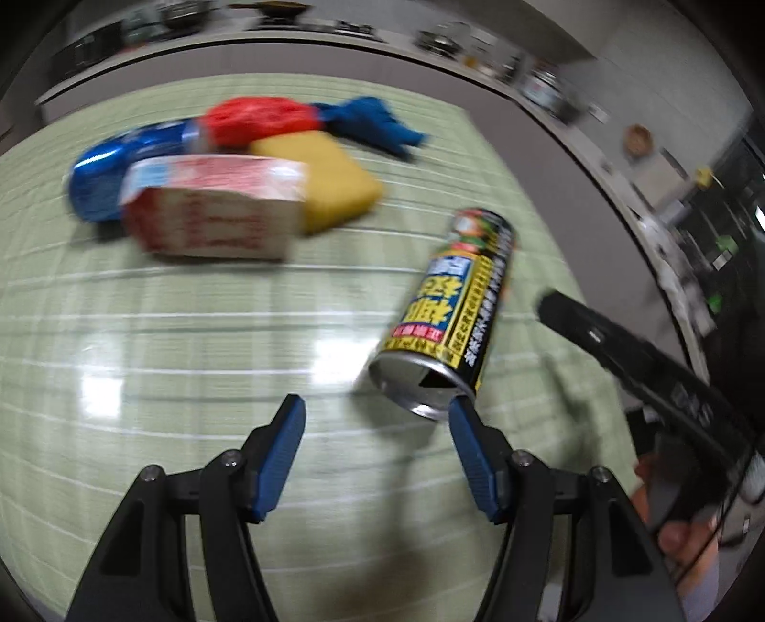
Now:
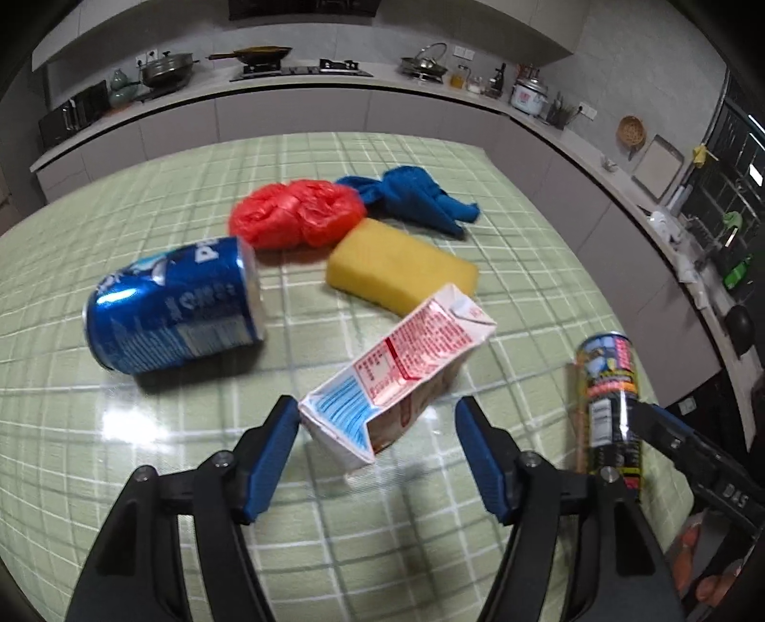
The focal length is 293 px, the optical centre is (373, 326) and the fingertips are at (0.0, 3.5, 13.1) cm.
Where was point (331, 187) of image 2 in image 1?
[296, 103]
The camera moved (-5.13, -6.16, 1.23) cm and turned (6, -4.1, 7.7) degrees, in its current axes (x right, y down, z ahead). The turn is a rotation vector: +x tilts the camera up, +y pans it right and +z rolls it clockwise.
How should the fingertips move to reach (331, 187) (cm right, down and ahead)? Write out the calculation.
In image 1: (296, 103)
Lens distortion: too large to triangulate
Depth by eye ≈ 22.1 cm
Right of the camera ≈ -3.4 cm
Down from the camera ≈ -11.5 cm
From the fingertips = (right, down, depth) − fingertips = (-3.4, -11.5, 22.1) − (0.0, 3.5, 13.1) = (-3.4, -15.0, 9.0) cm
Is that point where the fingertips would close? no
